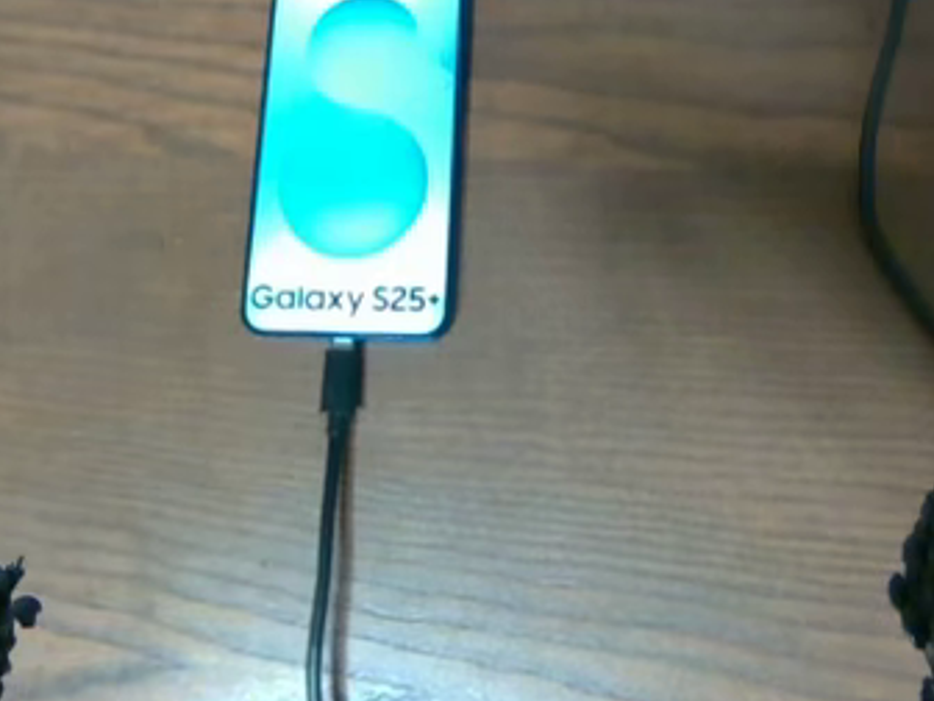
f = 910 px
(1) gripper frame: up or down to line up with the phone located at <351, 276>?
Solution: In gripper coordinates, pointing straight at the phone located at <351, 276> requires the gripper to move down.
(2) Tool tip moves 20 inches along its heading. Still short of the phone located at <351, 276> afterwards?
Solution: No
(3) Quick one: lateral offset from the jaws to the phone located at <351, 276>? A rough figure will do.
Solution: Taken left-right from the claw, the phone located at <351, 276> is located 1 inch to the left.
